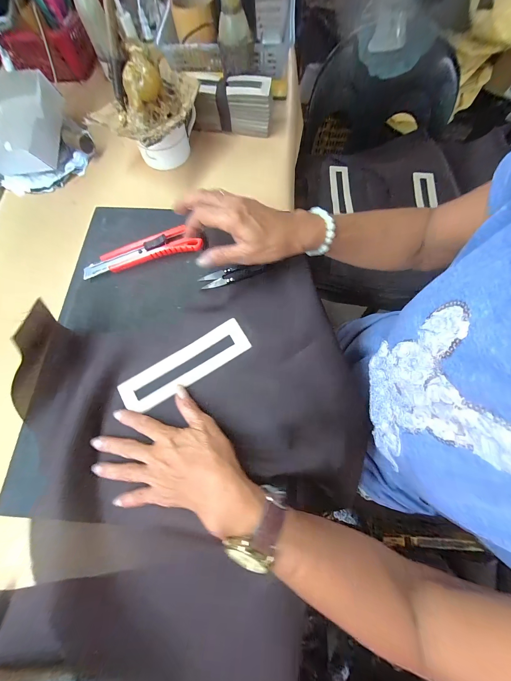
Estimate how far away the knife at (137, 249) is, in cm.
31.2
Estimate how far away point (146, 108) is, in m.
0.30
